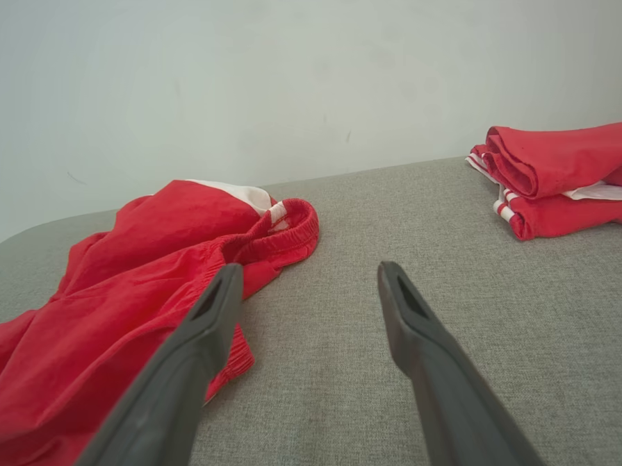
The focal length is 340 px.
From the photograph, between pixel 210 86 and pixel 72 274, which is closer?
pixel 72 274

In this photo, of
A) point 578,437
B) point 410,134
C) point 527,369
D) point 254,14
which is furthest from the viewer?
point 410,134

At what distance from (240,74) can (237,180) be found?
0.588 feet

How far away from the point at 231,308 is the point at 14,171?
0.862 metres

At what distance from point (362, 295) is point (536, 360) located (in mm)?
103

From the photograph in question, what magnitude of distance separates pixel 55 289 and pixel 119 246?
0.151 meters

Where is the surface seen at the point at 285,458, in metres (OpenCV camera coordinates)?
(-0.012, 0.108, 0.160)

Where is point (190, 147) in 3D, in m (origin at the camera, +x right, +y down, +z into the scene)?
(-0.212, -0.150, 0.602)

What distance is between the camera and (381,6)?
0.442 metres

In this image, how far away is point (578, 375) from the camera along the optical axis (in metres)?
0.155

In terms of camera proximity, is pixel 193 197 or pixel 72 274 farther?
pixel 193 197

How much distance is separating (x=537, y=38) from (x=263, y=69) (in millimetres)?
377

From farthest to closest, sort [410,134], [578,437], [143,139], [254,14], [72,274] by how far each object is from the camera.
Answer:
[143,139]
[410,134]
[254,14]
[72,274]
[578,437]

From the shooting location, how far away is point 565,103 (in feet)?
1.523

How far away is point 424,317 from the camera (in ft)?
0.275

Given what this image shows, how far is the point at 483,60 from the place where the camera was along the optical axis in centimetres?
45.6

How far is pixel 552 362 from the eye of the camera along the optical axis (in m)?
0.163

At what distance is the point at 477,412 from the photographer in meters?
0.062

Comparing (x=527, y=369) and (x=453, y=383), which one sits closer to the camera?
(x=453, y=383)

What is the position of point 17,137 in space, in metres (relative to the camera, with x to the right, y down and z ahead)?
(-0.571, -0.186, 0.656)

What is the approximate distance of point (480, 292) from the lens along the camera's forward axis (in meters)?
0.208

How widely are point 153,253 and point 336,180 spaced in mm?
232

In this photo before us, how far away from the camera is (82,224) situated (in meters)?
0.476
